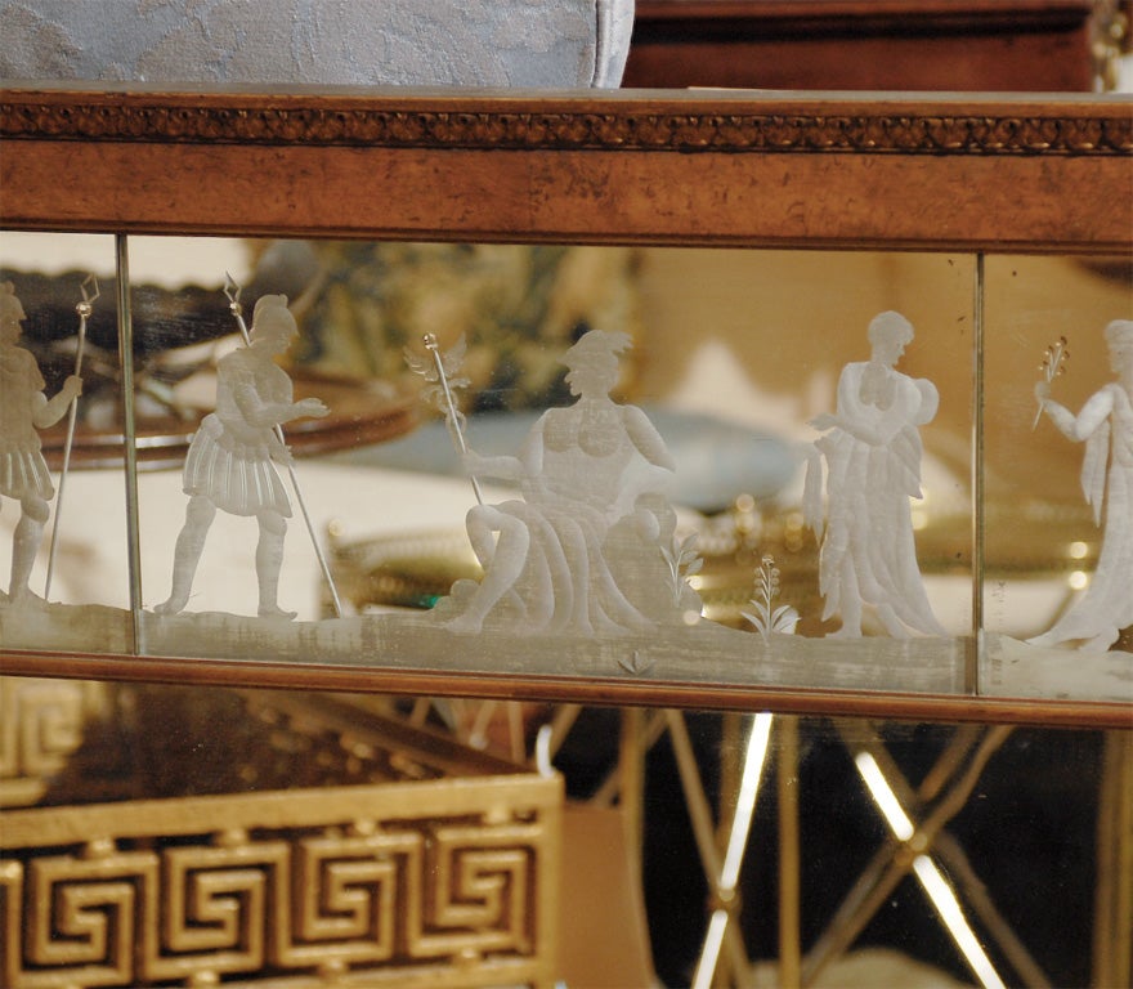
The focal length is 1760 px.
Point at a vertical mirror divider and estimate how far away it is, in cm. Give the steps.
Pixel: (976, 483)
Edges: (976, 692), (980, 251)
Size in pixels = √((980 - 976)² + (692 - 251)²) = 441 px
Physical size ≈ 15.0 cm
Depth = focal length × physical size / size in pixels = 1760 × 15.0 / 441 = 59.9 cm
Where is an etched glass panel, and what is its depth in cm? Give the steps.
Pixel: (569, 460)
Edges: (151, 441), (968, 473)
Size in pixels = √((968 - 151)² + (473 - 441)²) = 818 px
Physical size ≈ 28.2 cm
Depth = focal length × physical size / size in pixels = 1760 × 28.2 / 818 = 60.7 cm
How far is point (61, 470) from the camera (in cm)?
63.0
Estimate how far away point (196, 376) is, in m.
0.618
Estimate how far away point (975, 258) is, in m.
0.584
